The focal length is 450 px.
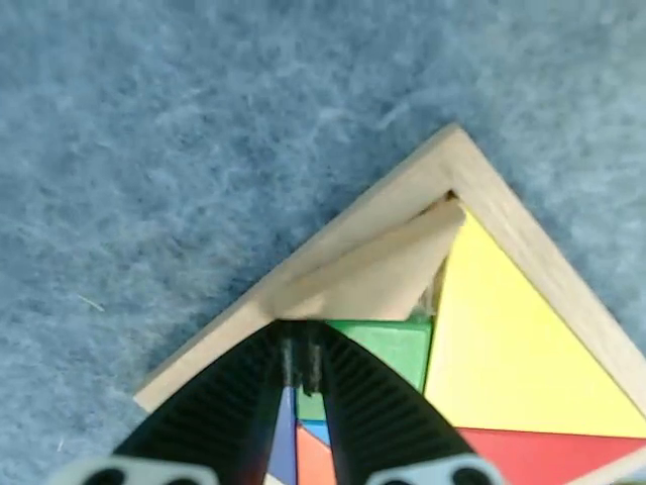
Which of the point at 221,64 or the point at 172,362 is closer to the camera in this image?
the point at 221,64

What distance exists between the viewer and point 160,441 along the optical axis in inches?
3.19

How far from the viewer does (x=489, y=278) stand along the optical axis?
11.0 centimetres

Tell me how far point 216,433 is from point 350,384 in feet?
0.10

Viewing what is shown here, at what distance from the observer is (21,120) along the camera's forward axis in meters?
0.11

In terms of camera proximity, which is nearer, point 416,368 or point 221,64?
point 221,64

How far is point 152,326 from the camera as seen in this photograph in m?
0.13

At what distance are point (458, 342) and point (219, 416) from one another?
2.48 inches

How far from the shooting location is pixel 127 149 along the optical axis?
0.358 feet

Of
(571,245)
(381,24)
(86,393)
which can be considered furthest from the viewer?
(86,393)

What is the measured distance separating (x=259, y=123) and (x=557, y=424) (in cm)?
11.6

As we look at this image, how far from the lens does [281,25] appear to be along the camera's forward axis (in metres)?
0.10

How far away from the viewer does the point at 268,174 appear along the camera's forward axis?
0.11 metres

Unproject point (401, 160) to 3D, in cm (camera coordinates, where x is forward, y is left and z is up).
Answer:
(10.7, -1.6, 2.0)

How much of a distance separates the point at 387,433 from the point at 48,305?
0.10 m

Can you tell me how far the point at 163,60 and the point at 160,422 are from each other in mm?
75

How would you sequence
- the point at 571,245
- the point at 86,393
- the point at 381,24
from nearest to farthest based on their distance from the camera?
the point at 381,24 < the point at 571,245 < the point at 86,393

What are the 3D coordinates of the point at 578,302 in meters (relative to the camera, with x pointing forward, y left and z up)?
(0.112, -0.060, -0.015)

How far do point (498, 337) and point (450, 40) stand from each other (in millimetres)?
73

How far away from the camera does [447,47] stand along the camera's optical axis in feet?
0.32

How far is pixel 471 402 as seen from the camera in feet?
0.42

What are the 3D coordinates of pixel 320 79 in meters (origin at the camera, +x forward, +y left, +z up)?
(0.100, 0.003, 0.036)
